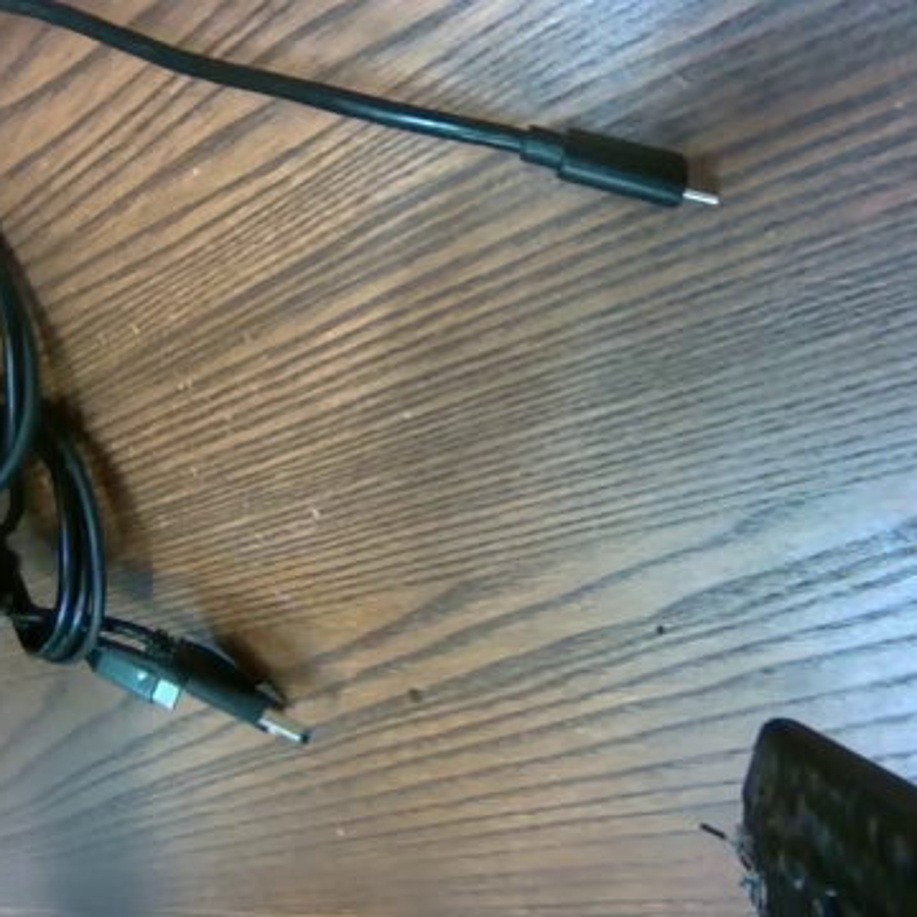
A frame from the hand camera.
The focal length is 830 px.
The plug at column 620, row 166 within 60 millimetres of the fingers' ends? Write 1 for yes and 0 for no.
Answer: 0
